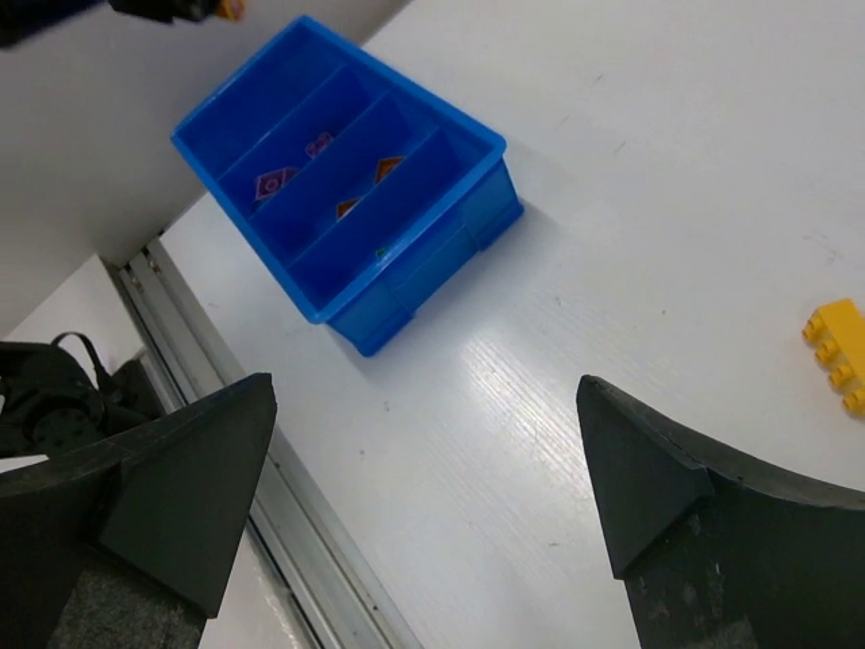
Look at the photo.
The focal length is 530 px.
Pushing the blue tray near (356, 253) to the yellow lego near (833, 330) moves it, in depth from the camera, closer
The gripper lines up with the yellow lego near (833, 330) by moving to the right.
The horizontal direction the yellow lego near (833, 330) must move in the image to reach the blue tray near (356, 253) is left.
